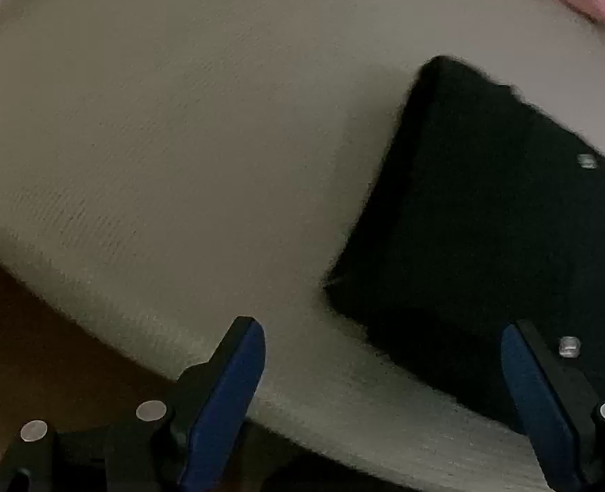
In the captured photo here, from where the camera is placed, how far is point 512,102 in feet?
0.644

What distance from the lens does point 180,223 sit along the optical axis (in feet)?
0.623

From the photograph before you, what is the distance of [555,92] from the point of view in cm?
28.9

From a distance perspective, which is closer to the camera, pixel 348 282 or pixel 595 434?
pixel 595 434

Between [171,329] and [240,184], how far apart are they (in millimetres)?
75

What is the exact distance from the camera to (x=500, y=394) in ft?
0.495

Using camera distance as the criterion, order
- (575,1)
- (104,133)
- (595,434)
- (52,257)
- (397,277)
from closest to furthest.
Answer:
1. (595,434)
2. (397,277)
3. (52,257)
4. (104,133)
5. (575,1)

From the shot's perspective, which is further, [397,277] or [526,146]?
[526,146]

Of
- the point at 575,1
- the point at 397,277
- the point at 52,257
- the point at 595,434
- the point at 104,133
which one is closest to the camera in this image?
the point at 595,434

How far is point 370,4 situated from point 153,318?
26.5 cm

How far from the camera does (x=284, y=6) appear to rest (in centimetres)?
26.6

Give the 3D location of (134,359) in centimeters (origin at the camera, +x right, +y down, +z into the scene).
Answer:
(-7.9, 5.3, 18.4)

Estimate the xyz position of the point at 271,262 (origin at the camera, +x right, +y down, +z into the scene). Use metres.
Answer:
(-0.014, 0.007, 0.190)

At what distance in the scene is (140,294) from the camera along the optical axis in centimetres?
17.4

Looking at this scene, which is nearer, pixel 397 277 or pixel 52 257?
pixel 397 277

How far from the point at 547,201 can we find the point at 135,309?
0.645 feet

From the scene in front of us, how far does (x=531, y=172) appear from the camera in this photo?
187 millimetres

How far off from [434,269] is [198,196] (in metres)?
0.111

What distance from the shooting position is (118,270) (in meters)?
0.176

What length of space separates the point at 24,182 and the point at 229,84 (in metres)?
0.124

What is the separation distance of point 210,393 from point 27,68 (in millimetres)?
234

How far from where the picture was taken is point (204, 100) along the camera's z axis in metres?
0.220

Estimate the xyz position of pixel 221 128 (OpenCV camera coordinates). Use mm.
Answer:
(-43, -60, 215)
